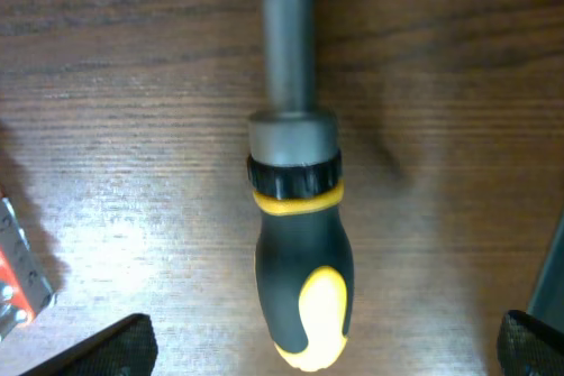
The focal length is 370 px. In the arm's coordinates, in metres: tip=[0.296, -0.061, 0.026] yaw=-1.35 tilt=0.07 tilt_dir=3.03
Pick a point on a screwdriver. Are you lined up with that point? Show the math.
Screwdriver: at (303, 257)
Spot straight below the gripper: (326, 312)
Error right in the image ~ -0.005 m
Error up in the image ~ 0.017 m
Image right, in the arm's axes = (cos(yaw), sin(yaw)) = (cos(-1.35), sin(-1.35)) = (0.219, -0.976)
Image up, in the arm's axes = (-sin(yaw), cos(yaw)) = (0.976, 0.219)
Move = error right * image right + error up * image up = -0.005 * (0.219, -0.976) + 0.017 * (0.976, 0.219) = (0.015, 0.009) m
Target = tip + move = (0.296, -0.061) + (0.015, 0.009) = (0.311, -0.052) m
Length of the move = sqrt(0.015**2 + 0.009**2) = 0.017 m
Lined up (within 0.02 m)? 0.017 < 0.02, so yes
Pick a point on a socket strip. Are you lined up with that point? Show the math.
Socket strip: at (11, 293)
Spot straight below the gripper: (326, 312)
Error right in the image ~ -0.109 m
Error up in the image ~ -0.015 m (measured parallel to the ground, though from here the point appears above the landing spot)
Image right, in the arm's axes = (cos(yaw), sin(yaw)) = (cos(-1.35), sin(-1.35)) = (0.219, -0.976)
Image up, in the arm's axes = (-sin(yaw), cos(yaw)) = (0.976, 0.219)
Move = error right * image right + error up * image up = -0.109 * (0.219, -0.976) + (-0.015) * (0.976, 0.219) = (-0.039, 0.103) m
Target = tip + move = (0.296, -0.061) + (-0.039, 0.103) = (0.257, 0.042) m
Length of the move = sqrt((-0.039)**2 + 0.103**2) = 0.110 m
Lined up (within 0.02 m)? 0.110 >= 0.02, so no
